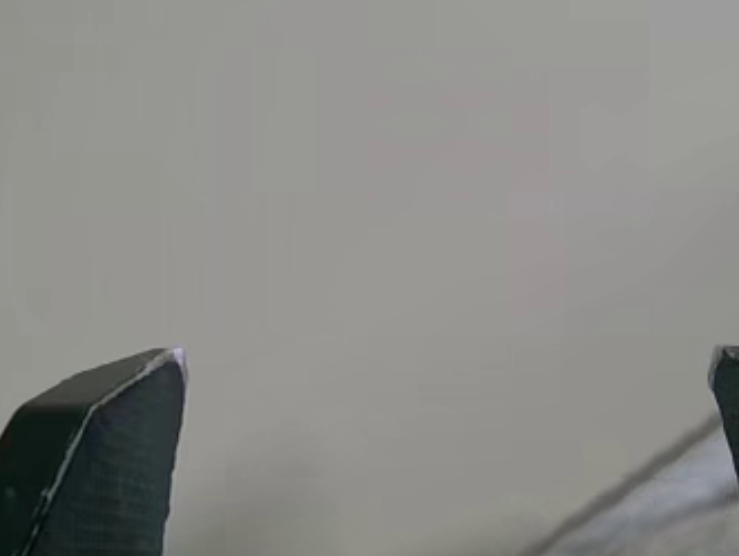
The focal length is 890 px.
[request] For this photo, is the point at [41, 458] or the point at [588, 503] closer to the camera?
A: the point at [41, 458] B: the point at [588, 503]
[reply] A
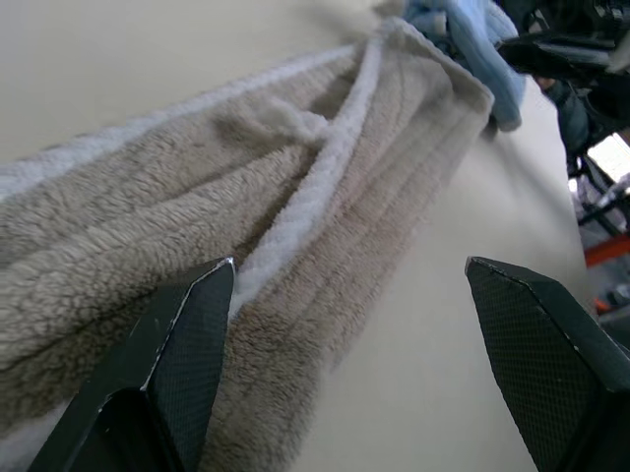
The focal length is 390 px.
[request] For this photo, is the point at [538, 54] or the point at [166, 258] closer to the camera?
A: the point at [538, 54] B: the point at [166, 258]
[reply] B
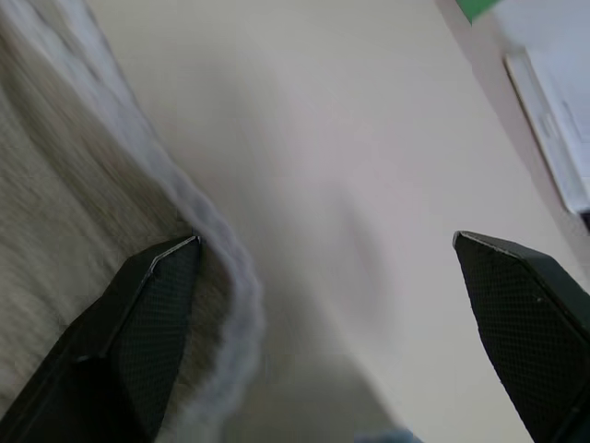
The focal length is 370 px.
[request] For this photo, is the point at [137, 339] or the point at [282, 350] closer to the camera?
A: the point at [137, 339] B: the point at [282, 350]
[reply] A
